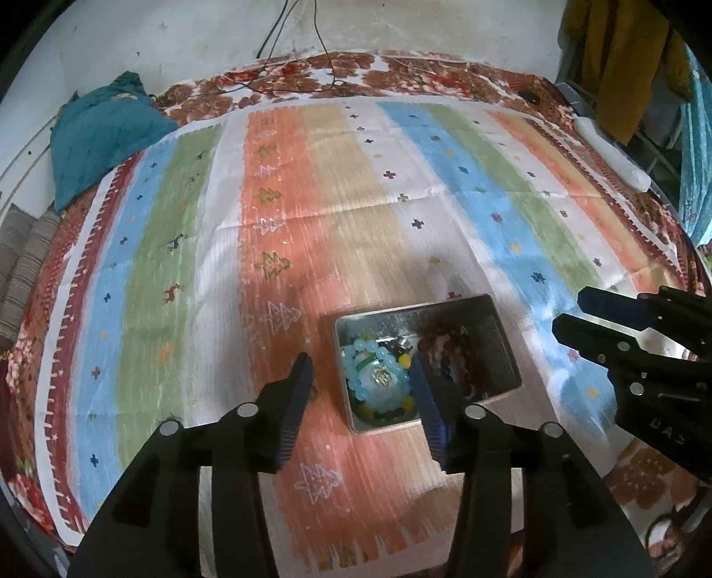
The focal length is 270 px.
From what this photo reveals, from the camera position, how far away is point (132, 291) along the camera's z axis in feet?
0.90

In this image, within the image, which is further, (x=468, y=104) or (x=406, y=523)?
(x=468, y=104)

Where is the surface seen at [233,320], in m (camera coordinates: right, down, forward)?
(-0.131, 0.028, 0.261)

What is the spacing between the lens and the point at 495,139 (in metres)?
0.52

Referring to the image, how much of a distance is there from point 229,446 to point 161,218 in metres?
0.43

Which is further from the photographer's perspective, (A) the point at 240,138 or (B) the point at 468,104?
(B) the point at 468,104

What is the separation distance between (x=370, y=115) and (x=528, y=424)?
0.62 metres

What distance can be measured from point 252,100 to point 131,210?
43.7 cm

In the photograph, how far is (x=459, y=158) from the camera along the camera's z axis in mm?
445

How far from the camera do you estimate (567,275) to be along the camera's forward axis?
325 mm

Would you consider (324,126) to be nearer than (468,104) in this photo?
Yes

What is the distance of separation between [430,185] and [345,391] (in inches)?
13.30

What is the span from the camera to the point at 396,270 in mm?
311

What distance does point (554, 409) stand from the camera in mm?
217

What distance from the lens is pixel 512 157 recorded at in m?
0.48

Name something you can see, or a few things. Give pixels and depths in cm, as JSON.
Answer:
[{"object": "metal tin", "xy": [495, 321], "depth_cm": 21.6}]

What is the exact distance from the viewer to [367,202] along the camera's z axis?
14.43 inches

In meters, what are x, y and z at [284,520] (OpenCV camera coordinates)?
(-0.064, 0.191, 0.165)
